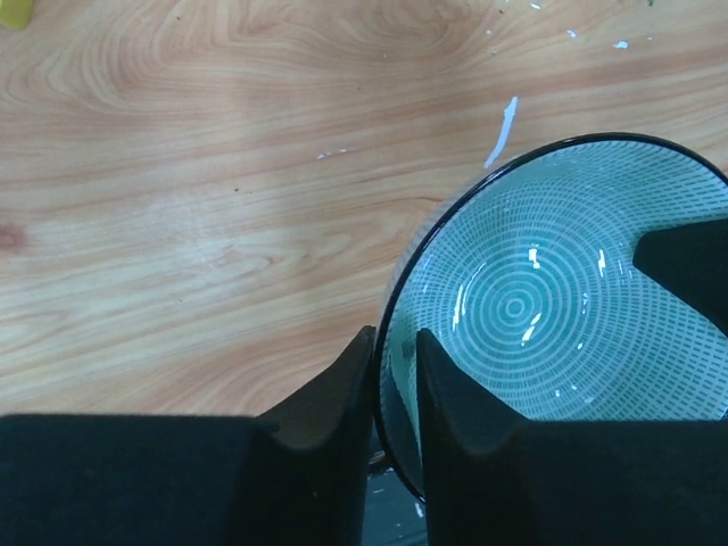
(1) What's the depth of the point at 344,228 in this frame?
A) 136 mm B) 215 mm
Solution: B) 215 mm
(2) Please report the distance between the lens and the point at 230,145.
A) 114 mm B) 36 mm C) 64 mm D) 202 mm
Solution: D) 202 mm
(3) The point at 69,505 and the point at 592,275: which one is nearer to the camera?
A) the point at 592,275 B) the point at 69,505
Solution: B) the point at 69,505
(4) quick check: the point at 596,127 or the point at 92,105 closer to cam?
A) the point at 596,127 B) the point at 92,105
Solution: B) the point at 92,105
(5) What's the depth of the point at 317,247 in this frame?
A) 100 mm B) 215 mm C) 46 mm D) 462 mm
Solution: B) 215 mm
